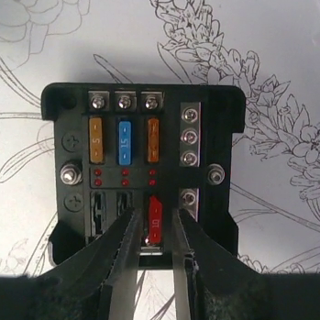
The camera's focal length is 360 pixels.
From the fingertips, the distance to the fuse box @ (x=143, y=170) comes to 1.0 inches.
